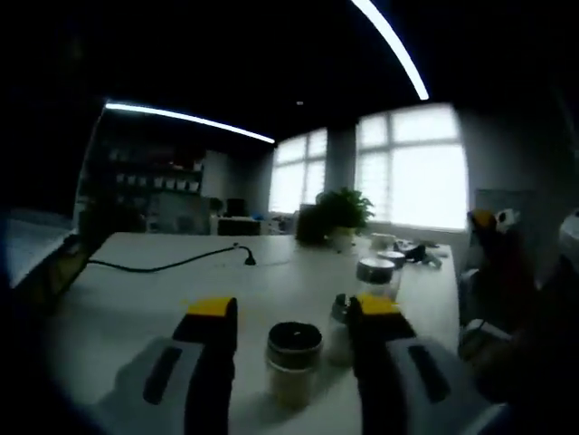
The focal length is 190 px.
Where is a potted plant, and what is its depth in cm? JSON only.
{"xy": [340, 214], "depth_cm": 111.3}
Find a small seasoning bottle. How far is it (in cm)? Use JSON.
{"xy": [293, 359], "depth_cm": 11.0}
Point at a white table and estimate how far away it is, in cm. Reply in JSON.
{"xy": [145, 299], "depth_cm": 24.3}
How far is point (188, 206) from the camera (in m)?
1.34
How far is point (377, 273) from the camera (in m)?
0.23
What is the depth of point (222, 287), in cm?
39.1
